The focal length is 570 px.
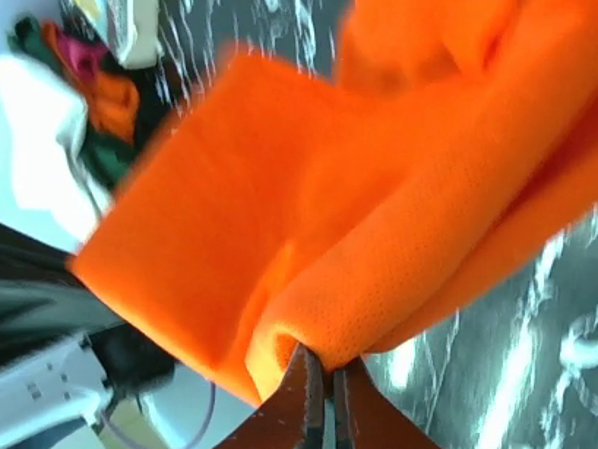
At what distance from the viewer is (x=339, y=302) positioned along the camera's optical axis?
0.453 ft

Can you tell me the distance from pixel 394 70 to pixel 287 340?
0.183m

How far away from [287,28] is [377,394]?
33.4cm

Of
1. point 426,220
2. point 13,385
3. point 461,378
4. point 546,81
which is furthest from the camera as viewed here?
point 13,385

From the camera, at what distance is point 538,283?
0.994 feet

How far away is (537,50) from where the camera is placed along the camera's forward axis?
0.189 meters

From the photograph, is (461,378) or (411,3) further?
(461,378)

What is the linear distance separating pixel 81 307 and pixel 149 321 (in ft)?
0.134

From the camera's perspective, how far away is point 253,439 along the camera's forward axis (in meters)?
0.080

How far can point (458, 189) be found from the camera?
0.521 ft

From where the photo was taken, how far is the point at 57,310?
24.7 cm

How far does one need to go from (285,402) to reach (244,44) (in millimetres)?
379

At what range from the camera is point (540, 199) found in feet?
0.621

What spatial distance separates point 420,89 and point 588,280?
0.127 meters

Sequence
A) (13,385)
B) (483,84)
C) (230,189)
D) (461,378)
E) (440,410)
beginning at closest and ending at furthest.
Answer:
(483,84) < (230,189) < (461,378) < (440,410) < (13,385)

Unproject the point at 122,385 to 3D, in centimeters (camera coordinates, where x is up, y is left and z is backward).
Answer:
(-16.6, 18.2, -59.0)

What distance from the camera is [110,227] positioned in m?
0.244

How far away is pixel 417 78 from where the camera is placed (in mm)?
271

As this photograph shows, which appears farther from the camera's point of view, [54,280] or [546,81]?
[54,280]

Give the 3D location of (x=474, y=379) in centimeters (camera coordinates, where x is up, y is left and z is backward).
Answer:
(-10.4, -11.8, -37.0)

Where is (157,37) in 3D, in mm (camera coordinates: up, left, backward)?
(167, 126, -538)

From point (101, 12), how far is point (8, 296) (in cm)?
39.1

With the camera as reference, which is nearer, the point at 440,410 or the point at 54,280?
the point at 54,280
